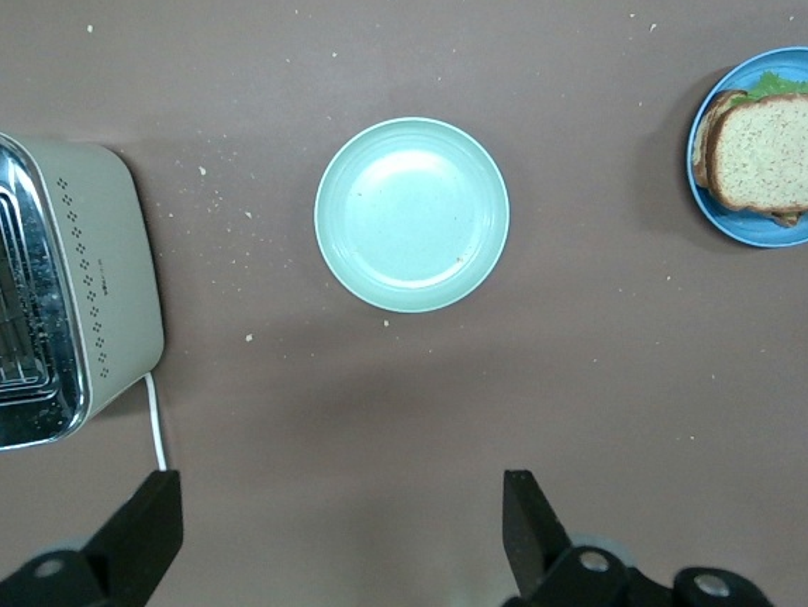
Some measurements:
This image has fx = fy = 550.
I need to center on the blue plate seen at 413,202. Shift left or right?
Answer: Right
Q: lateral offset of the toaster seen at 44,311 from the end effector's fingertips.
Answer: Left: 24.2 centimeters
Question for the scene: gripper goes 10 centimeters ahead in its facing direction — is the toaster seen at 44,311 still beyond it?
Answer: Yes
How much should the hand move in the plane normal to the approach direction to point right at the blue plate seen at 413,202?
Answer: Right: 4.5 centimeters, up: 10.2 centimeters
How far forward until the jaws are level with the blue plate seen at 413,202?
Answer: 41.6 centimeters
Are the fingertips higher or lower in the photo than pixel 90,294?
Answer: Lower
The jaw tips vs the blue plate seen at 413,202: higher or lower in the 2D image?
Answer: Lower
